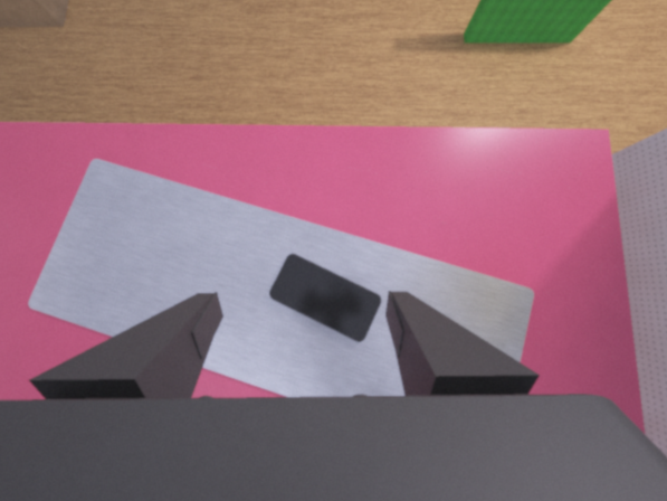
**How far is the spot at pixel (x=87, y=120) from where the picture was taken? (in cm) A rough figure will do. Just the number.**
137

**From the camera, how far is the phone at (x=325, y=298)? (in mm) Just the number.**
348

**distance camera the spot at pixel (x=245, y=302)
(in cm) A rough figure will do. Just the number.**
36

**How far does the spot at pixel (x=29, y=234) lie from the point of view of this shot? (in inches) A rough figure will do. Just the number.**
15

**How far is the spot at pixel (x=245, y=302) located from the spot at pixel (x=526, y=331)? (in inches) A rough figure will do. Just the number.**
15

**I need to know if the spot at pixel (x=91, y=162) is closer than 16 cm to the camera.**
nope

